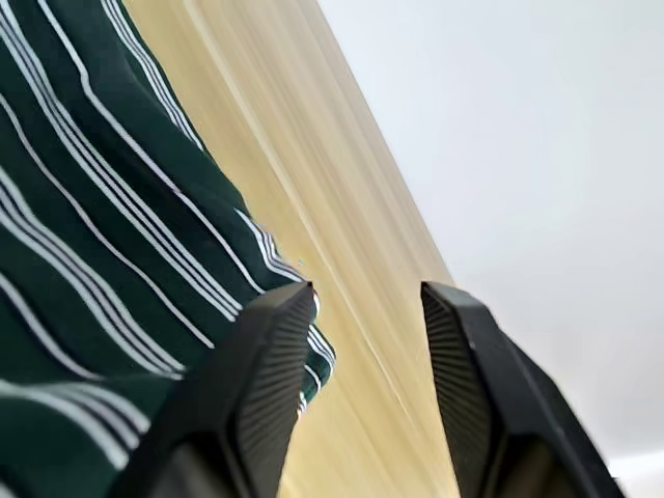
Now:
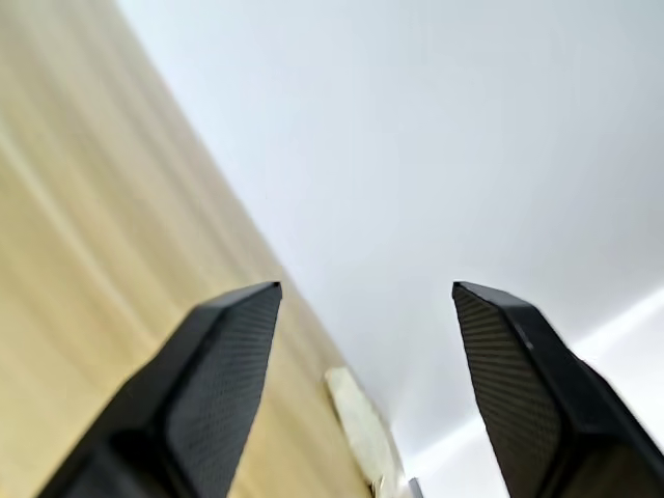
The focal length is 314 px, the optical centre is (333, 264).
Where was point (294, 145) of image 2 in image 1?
[468, 144]
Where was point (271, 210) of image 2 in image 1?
[429, 213]
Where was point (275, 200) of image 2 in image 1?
[436, 203]
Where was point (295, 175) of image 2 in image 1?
[463, 177]
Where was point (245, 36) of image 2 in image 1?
[433, 27]
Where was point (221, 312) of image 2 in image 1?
on the gripper
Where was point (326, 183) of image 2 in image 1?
[500, 187]
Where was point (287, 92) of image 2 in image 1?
[472, 85]
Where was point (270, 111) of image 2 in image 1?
[447, 107]
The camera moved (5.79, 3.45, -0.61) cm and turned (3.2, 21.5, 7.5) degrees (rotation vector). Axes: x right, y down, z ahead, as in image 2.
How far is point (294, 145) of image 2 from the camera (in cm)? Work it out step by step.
In image 1: (468, 144)
Lens distortion: small
With the camera's turn undone = (468, 144) rotated by (-3.2, -21.5, -7.5) degrees = (328, 164)
Parallax in x = 328 - 294 = 34 px
Pixels from centre = 328 - 333 = -5 px
Depth = (focal length × move right - pixels from centre × move ahead) / parallax = (314 × 5.79 - (-5) × (-0.61)) / 34 = (1818.06 - 3.05) / 34 = 1815.01 / 34 = 53.4 cm
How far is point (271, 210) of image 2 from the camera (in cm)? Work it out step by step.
In image 1: (429, 213)
Lens distortion: small
With the camera's turn undone = (429, 213) rotated by (-3.2, -21.5, -7.5) degrees = (302, 229)
Parallax in x = 302 - 271 = 31 px
Pixels from centre = 302 - 333 = -31 px
Depth = (focal length × move right - pixels from centre × move ahead) / parallax = (314 × 5.79 - (-31) × (-0.61)) / 31 = (1818.06 - 18.91) / 31 = 1799.15 / 31 = 58.0 cm
